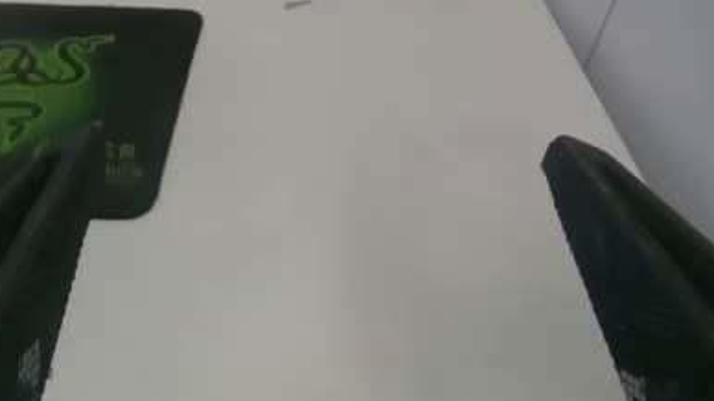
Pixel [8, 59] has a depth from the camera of 45.9 centimetres.
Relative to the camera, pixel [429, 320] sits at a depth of 34.8 centimetres.
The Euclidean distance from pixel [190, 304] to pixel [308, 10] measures 32.4 centimetres.
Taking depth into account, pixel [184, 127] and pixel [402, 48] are 20.5 centimetres apart.
